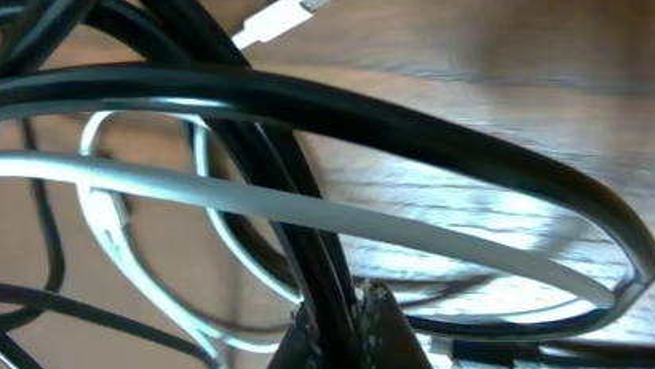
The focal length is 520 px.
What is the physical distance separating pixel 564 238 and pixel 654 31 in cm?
5.7

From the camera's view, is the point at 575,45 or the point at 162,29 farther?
the point at 575,45

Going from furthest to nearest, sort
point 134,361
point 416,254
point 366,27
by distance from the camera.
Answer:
point 134,361 > point 416,254 > point 366,27

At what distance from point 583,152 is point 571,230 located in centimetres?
2.3

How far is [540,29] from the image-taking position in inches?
4.75

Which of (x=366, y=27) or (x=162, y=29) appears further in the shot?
(x=366, y=27)

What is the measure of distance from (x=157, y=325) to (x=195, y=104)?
191mm

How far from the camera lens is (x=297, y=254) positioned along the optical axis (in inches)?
3.06

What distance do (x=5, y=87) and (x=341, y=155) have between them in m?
0.10

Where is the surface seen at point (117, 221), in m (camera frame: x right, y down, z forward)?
(-0.083, 0.014, 0.208)

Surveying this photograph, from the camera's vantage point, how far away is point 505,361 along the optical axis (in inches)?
6.22

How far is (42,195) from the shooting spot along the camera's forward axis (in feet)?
0.76

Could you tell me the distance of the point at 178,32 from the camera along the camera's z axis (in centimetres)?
7.2

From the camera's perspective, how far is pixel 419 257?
159mm

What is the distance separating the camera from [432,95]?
0.14 metres

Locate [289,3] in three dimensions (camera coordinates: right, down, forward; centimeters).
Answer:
(-1.0, -5.1, 14.2)

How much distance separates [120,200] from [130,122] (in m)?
0.04

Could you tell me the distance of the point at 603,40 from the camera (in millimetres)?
116

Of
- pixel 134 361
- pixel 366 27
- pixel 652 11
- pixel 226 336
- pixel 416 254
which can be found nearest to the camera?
pixel 652 11

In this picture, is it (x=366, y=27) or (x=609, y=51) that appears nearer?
(x=609, y=51)

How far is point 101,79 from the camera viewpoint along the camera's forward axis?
0.06 meters

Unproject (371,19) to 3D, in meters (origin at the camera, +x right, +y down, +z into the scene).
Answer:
(0.012, -0.045, 0.138)

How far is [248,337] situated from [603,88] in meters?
0.15
